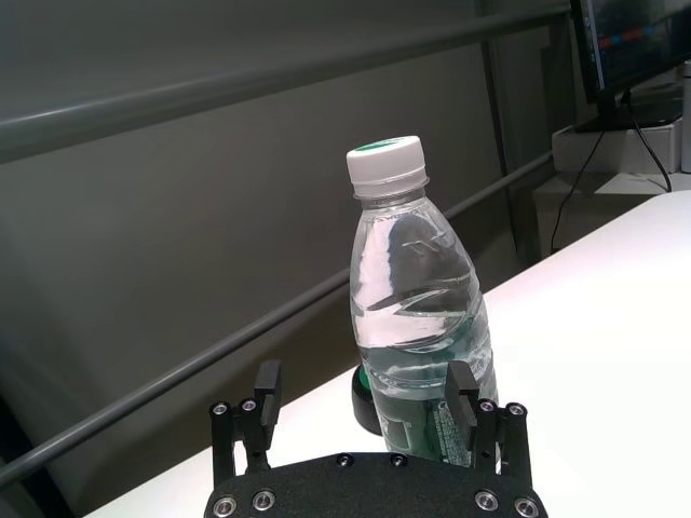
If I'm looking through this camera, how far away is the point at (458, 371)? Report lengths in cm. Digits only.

17

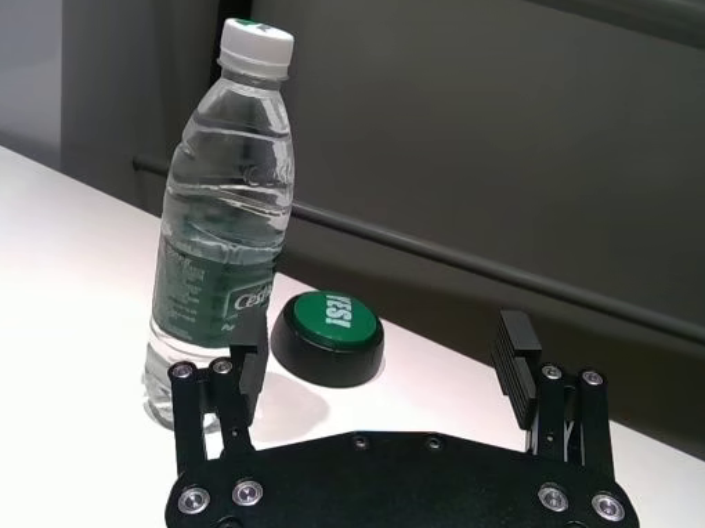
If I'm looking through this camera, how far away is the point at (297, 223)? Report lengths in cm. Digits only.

102

